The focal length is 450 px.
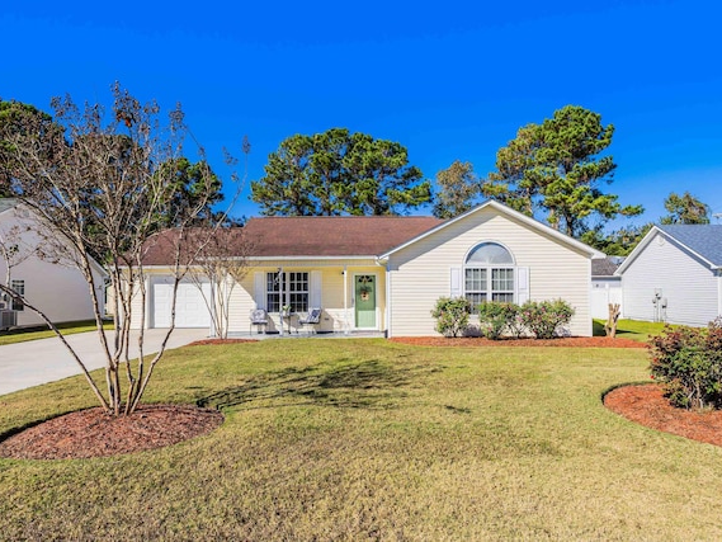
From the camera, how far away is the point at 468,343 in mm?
12820

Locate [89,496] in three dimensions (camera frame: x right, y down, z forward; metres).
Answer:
(-2.16, 1.79, 3.64)

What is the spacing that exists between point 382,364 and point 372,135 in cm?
2775

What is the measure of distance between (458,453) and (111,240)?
4.31m

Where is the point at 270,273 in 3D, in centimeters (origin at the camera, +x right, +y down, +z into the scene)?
(-318, 9, 1611)

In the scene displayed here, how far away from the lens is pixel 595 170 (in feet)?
98.7

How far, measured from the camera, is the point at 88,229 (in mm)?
7056

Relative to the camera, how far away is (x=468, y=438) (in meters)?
4.91

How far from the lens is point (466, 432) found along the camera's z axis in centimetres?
512

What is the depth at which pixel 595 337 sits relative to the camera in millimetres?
14084

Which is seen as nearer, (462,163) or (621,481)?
(621,481)

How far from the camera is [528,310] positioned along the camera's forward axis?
44.1 ft

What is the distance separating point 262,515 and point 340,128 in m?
33.5

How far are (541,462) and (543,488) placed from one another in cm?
56

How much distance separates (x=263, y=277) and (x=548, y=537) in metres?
14.0

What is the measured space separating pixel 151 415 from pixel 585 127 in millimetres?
32629

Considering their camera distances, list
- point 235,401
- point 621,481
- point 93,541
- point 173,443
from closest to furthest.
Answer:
point 93,541
point 621,481
point 173,443
point 235,401

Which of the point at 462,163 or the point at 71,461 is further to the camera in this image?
the point at 462,163

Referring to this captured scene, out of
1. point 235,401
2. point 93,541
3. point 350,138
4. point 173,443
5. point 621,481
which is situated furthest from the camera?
point 350,138

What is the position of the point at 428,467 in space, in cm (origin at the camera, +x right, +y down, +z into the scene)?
(62, 180, 413)

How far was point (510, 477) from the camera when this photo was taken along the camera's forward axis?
153 inches

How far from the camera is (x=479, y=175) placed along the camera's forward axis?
35.8 meters

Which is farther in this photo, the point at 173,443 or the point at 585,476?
the point at 173,443
